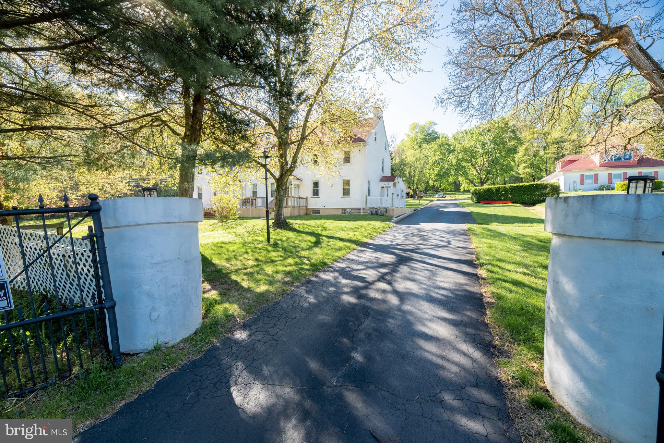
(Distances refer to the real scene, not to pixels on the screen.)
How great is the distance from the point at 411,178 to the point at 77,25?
3806 centimetres

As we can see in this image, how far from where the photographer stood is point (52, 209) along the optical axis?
2.55m

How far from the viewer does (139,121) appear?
6000mm

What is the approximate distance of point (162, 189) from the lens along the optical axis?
28.6 m

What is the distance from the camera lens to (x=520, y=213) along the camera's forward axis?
18.3 m

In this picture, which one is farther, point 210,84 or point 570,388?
point 210,84

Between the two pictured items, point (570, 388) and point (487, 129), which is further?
point (487, 129)

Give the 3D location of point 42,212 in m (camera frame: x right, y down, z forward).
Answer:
(-2.70, -0.08, 2.50)

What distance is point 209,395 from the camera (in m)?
2.65

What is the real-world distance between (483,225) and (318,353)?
12.6m

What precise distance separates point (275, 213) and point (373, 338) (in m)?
10.6

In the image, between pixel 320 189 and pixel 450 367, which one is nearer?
pixel 450 367

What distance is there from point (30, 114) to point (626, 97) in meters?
17.6

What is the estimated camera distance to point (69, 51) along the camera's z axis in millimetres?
3896

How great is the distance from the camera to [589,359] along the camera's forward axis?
208 centimetres

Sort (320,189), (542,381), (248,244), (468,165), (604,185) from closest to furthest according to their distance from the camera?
1. (542,381)
2. (248,244)
3. (320,189)
4. (604,185)
5. (468,165)

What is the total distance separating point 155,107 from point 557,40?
9360 millimetres

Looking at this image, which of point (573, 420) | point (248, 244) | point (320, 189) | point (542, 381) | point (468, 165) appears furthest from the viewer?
point (468, 165)

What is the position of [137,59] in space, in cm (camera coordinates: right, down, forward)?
(-281, -234, 389)

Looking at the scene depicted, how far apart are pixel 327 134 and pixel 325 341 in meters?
11.7

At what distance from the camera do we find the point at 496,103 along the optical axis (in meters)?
8.22

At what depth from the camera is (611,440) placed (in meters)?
1.97

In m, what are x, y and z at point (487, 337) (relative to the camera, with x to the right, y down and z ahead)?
(2.03, 1.51, 3.52)
